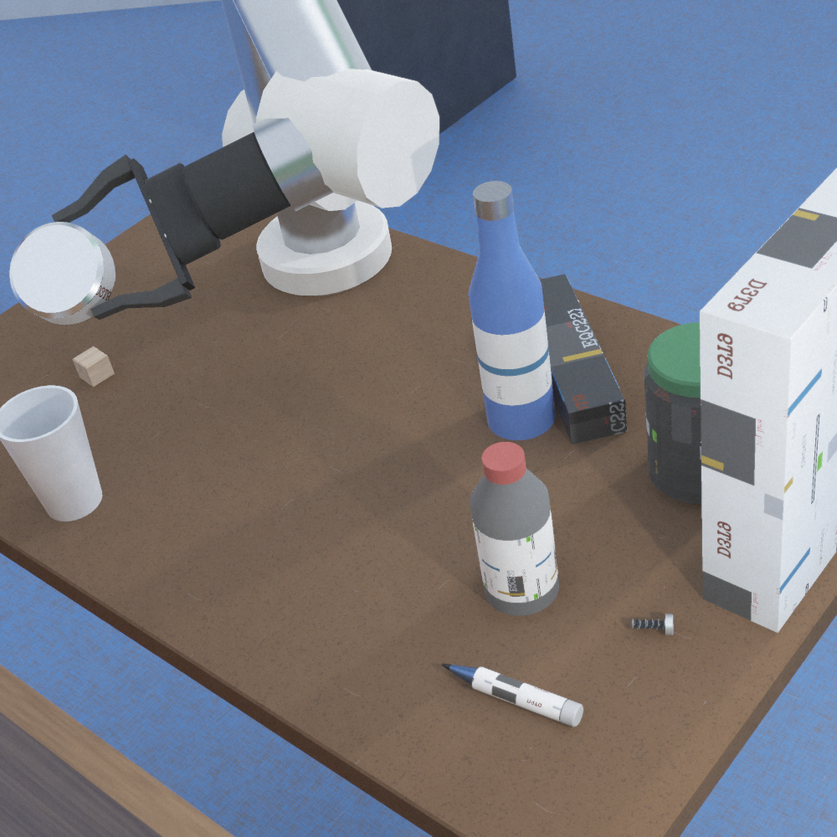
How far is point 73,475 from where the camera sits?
111.2cm

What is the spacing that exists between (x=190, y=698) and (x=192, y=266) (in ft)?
2.43

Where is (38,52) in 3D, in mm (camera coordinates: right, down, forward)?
(-1078, -1040, 3741)

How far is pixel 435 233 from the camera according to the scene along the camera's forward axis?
107.26 inches

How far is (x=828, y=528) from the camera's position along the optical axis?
3.129 ft

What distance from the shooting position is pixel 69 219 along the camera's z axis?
1.15 m

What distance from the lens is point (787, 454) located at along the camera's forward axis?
0.83 meters

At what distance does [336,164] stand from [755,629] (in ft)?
1.60

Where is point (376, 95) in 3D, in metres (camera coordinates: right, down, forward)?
(-0.034, -0.257, 1.050)

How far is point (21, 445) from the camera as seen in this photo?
1.07 m

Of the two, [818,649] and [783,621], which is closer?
[783,621]

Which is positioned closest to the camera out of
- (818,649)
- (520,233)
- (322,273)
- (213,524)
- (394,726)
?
(394,726)

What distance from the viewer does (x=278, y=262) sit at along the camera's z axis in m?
1.34

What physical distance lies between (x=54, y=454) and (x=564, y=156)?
6.525 ft

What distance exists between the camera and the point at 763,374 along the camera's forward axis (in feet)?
2.63

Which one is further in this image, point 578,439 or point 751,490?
point 578,439

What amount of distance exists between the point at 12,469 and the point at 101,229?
1.82 m
